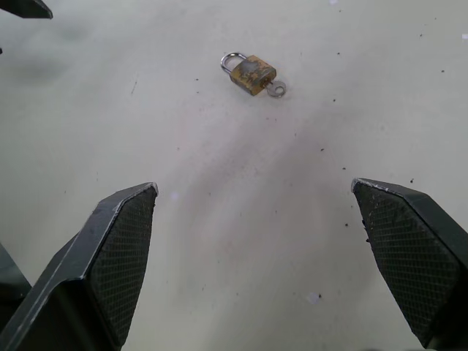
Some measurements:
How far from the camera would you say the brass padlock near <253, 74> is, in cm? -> 18.0 centimeters
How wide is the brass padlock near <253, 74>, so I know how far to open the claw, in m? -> 0.023 meters
